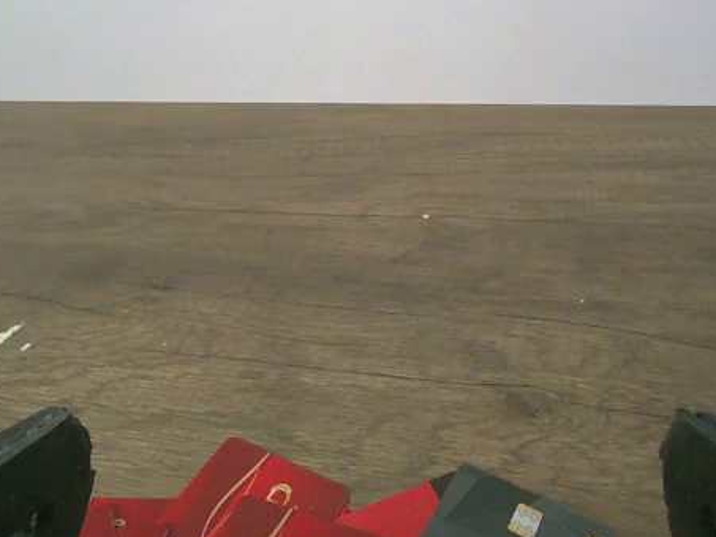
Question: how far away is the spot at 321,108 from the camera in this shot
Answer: 0.499 metres.

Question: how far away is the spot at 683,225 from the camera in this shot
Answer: 0.335 metres.

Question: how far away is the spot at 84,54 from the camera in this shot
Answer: 0.519 metres.

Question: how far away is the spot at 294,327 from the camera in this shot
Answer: 0.292 metres.

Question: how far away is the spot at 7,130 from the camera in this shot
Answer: 0.506 metres.

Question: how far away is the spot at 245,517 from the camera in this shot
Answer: 0.215 metres.

